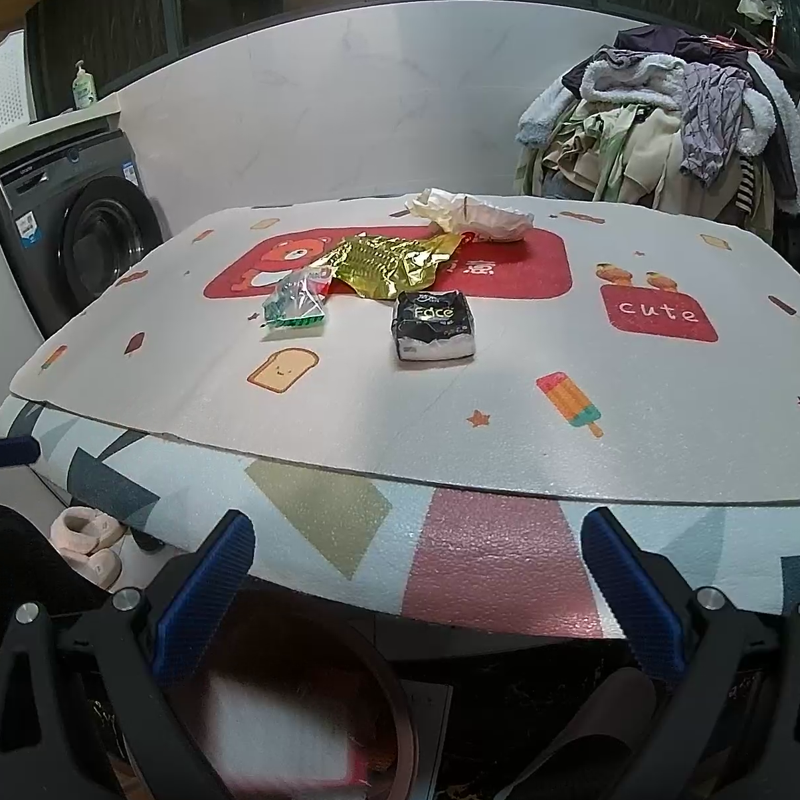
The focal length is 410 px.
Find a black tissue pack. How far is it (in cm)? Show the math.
Location: (434, 325)
Endpoints: (391, 328), (474, 325)
Span in the image = sqrt((474 - 391)^2 + (328 - 325)^2) = 83 px
True span: about 5.3 cm
Distance from the camera = focal length * true span / span in the image = 410 * 5.3 / 83 = 26.2 cm
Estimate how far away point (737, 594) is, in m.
0.126
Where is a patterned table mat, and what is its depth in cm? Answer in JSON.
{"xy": [552, 427], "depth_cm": 20.8}
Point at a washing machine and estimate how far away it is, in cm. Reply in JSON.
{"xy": [87, 241], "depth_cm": 86.0}
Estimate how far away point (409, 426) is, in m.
0.220
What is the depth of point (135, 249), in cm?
103.7
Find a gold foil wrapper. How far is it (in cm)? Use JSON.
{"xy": [393, 264], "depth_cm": 33.0}
